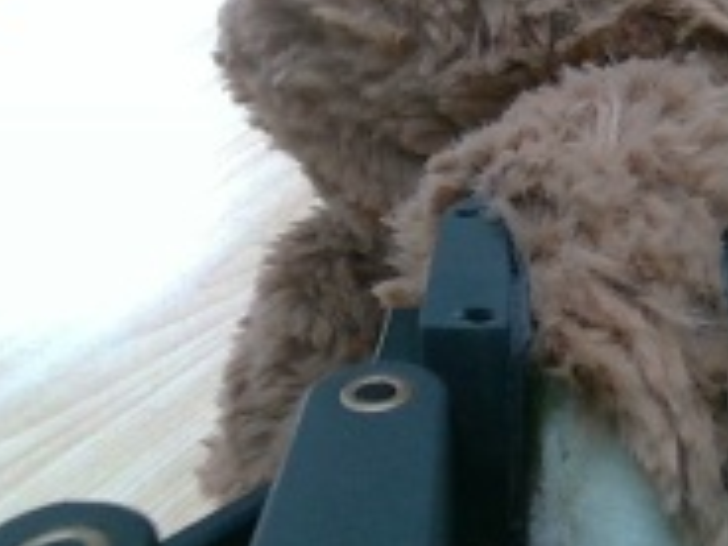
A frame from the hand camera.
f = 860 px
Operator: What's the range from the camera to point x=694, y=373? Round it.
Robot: 8 cm
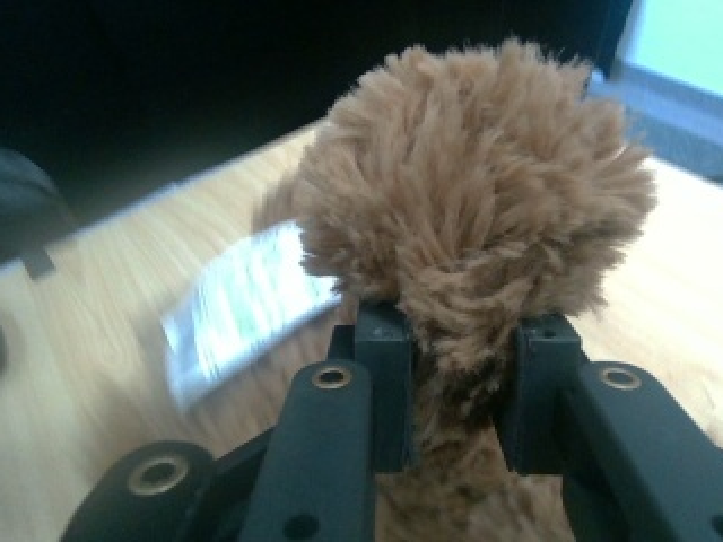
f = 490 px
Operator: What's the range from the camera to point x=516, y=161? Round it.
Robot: 8 cm
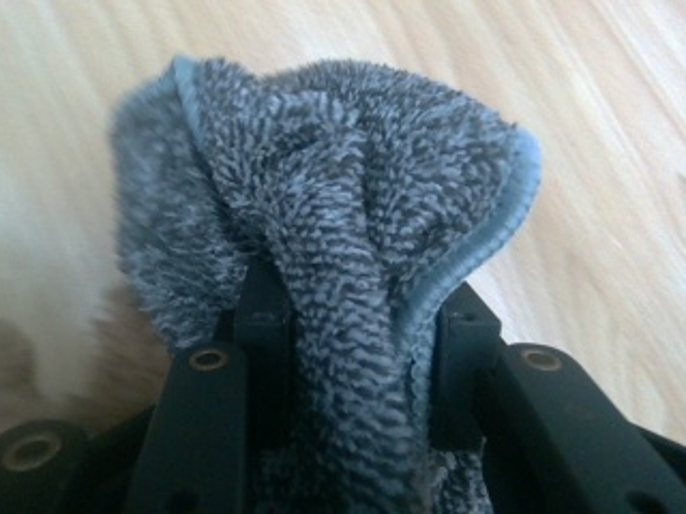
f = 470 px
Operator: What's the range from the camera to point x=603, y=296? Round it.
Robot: 18 cm
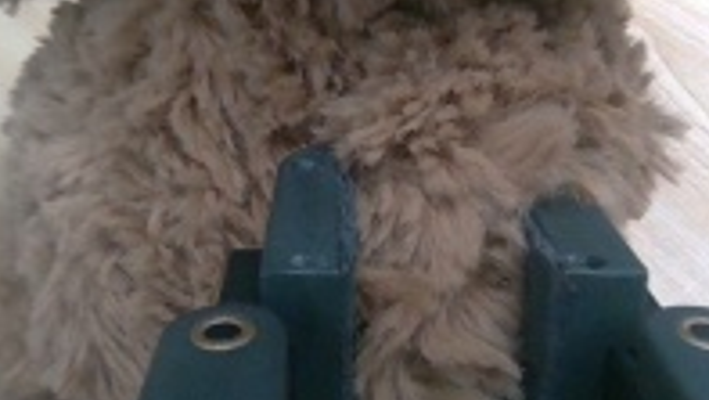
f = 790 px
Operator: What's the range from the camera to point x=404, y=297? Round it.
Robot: 8 cm
